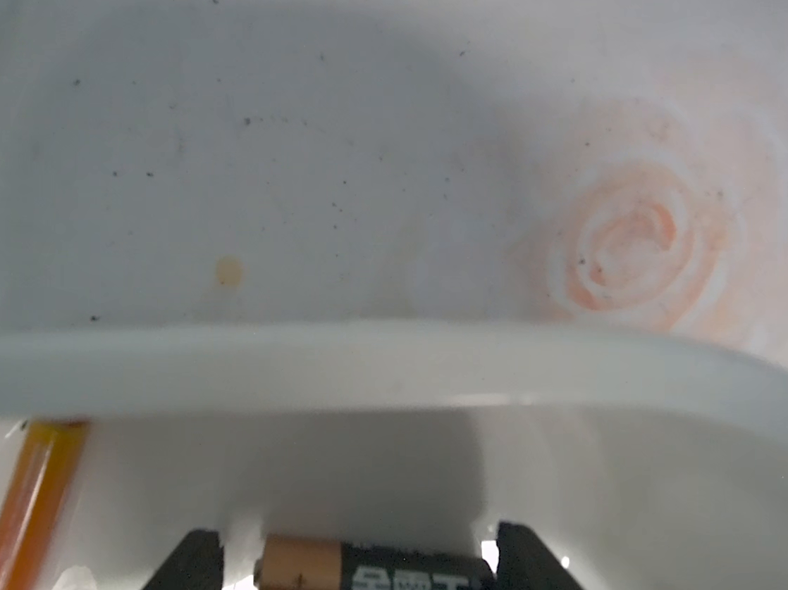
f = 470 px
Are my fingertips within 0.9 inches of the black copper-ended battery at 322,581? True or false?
true
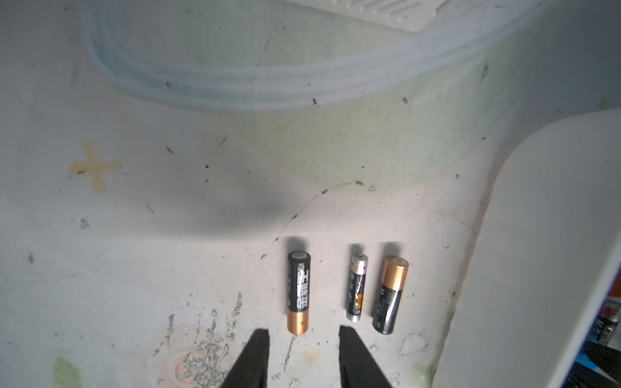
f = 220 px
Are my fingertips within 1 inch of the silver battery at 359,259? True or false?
false
